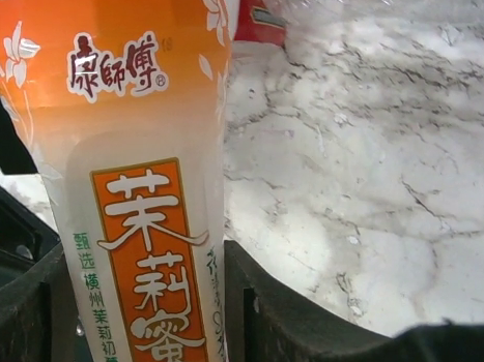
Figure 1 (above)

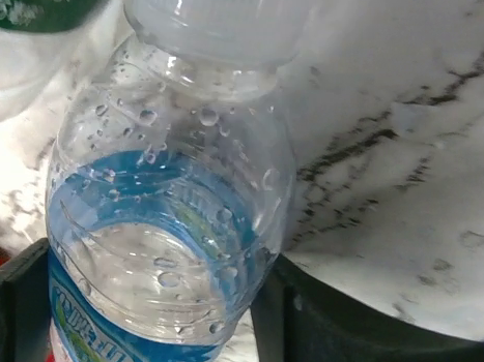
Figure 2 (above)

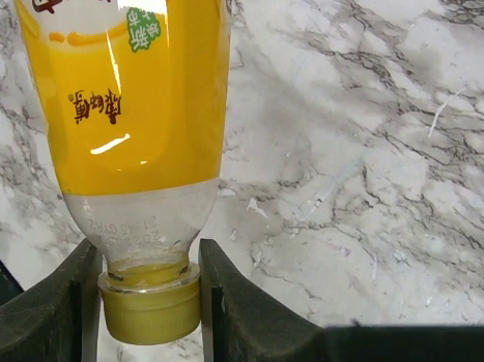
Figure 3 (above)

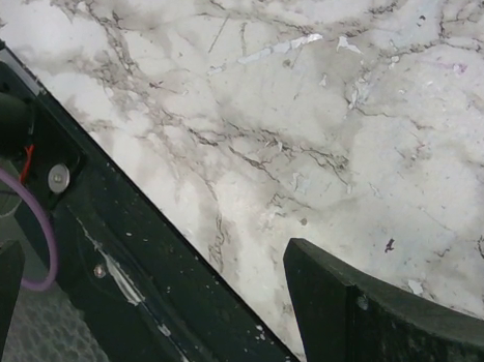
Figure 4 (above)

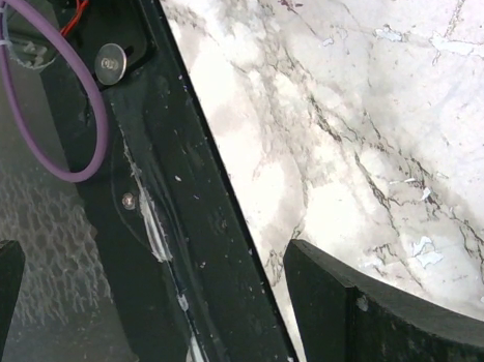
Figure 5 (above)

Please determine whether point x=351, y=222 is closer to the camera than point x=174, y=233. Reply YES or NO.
YES

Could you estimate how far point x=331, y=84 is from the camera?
About 257 millimetres from the camera.

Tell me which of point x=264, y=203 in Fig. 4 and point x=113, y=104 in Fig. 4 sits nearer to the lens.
Point x=264, y=203 in Fig. 4, by the look of it.

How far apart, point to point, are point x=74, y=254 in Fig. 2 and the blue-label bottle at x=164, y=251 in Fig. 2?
It's about 23 millimetres.

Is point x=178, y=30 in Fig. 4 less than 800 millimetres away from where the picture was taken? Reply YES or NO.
YES

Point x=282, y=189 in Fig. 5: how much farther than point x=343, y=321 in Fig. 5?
About 169 millimetres.

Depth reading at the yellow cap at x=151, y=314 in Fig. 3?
I'd estimate 120 millimetres.

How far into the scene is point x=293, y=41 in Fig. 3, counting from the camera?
It's about 350 millimetres away.

